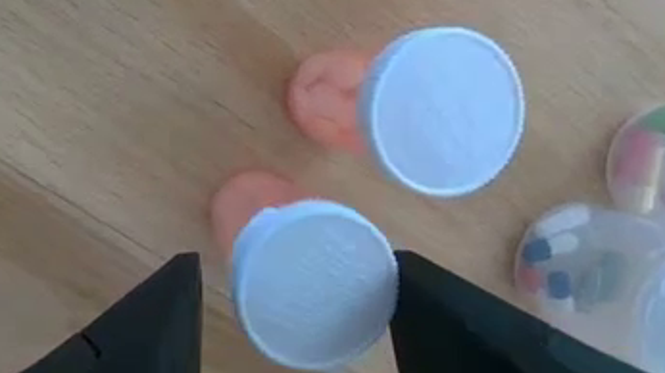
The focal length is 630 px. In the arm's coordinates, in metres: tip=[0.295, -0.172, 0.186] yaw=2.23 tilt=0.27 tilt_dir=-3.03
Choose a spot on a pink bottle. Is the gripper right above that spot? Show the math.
Pink bottle: pixel (314, 281)
Spot straight below the gripper: (304, 276)
Error right in the picture ≈ -0.003 m
Error up in the picture ≈ 0.003 m
Picture right, in the arm's axes = (cos(yaw), sin(yaw)) = (cos(2.23), sin(2.23)) = (-0.612, 0.790)
Picture up, in the arm's axes = (-sin(yaw), cos(yaw)) = (-0.790, -0.612)
Move = error right * picture right + error up * picture up = -0.003 * (-0.612, 0.790) + 0.003 * (-0.790, -0.612) = (-0.001, -0.004) m
Target = tip + move = (0.295, -0.172) + (-0.001, -0.004) = (0.294, -0.176) m
Length of the move = sqrt((-0.001)^2 + (-0.004)^2) = 0.004 m
Lined up (within 0.02 m)? 0.004 < 0.02, so yes
